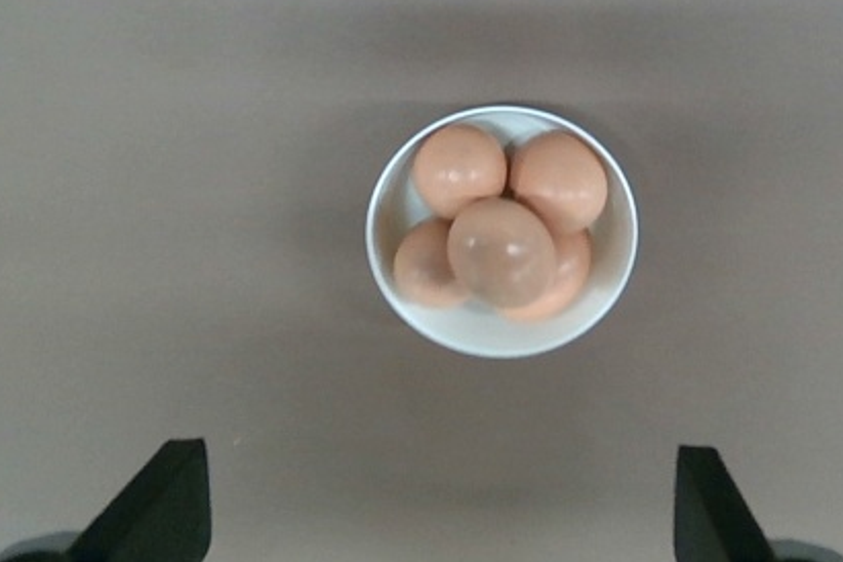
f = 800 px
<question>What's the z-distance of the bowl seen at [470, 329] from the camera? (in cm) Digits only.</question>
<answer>37.6</answer>
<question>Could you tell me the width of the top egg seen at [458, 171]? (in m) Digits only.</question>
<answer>0.041</answer>
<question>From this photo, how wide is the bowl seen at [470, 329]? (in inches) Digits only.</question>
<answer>4.8</answer>
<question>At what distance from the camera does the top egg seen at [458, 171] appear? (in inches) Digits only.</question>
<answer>13.3</answer>
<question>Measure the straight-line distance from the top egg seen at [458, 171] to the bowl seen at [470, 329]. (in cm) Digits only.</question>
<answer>8.4</answer>
